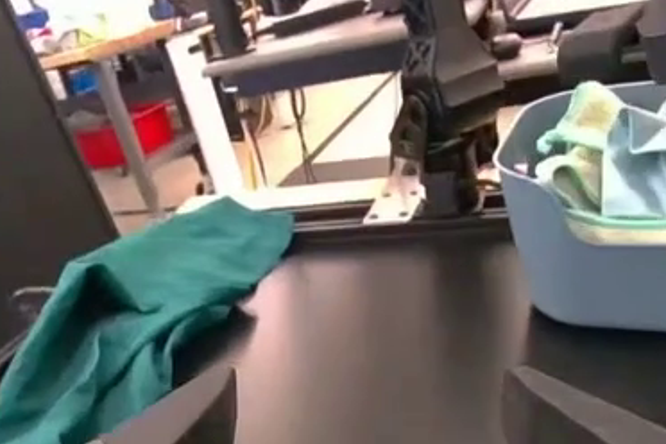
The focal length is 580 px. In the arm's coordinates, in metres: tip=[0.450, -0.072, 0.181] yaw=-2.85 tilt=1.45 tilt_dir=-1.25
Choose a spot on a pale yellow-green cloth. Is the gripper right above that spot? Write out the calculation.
Pale yellow-green cloth: pixel (582, 140)
Spot straight below the gripper: below the image
Gap right in the image ≈ 0.161 m
Gap up in the image ≈ 0.306 m
Image right, in the arm's axes = (cos(yaw), sin(yaw)) = (cos(-2.85), sin(-2.85)) = (-0.958, -0.287)
Image up, in the arm's axes = (-sin(yaw), cos(yaw)) = (0.287, -0.958)
Move = gap right × image right + gap up × image up = 0.161 × (-0.958, -0.287) + 0.306 × (0.287, -0.958) = (-0.066, -0.339) m
New position = tip + move = (0.450, -0.072) + (-0.066, -0.339) = (0.384, -0.411) m
Length of the move = √((-0.066)² + (-0.339)²) = 0.345 m
Lined up (within 0.02 m)? 0.345 ≥ 0.02, so no
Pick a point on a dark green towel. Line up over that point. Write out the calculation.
Dark green towel: pixel (128, 326)
Spot straight below the gripper: below the image
Gap right in the image ≈ -0.203 m
Gap up in the image ≈ 0.332 m
Image right, in the arm's axes = (cos(yaw), sin(yaw)) = (cos(-2.85), sin(-2.85)) = (-0.958, -0.287)
Image up, in the arm's axes = (-sin(yaw), cos(yaw)) = (0.287, -0.958)
Move = gap right × image right + gap up × image up = -0.203 × (-0.958, -0.287) + 0.332 × (0.287, -0.958) = (0.290, -0.260) m
New position = tip + move = (0.450, -0.072) + (0.290, -0.260) = (0.740, -0.332) m
Length of the move = √(0.290² + (-0.260)²) = 0.389 m
Lined up to begin with (within 0.02 m)? 0.389 ≥ 0.02, so no
